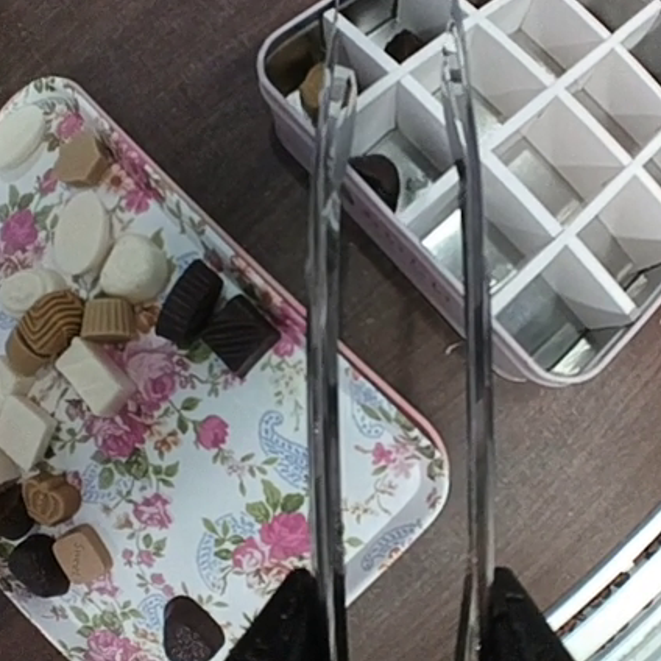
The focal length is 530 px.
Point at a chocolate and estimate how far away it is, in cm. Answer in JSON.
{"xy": [240, 335], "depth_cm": 20.9}
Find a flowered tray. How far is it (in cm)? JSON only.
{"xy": [190, 480], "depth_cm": 21.7}
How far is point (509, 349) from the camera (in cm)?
18.5
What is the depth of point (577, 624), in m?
0.232
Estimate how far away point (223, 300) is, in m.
0.222
